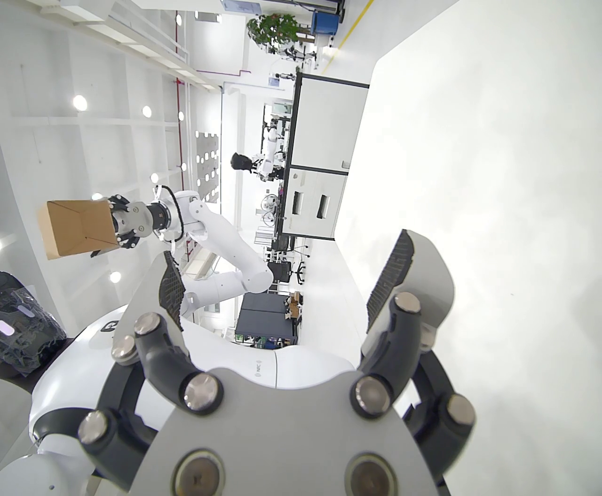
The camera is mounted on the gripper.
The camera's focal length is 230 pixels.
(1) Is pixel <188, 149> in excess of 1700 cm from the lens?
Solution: nope
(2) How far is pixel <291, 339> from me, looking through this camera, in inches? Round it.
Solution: About 209 in.
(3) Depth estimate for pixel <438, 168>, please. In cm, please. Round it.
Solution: The depth is 35 cm.
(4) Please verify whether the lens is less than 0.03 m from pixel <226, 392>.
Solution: nope
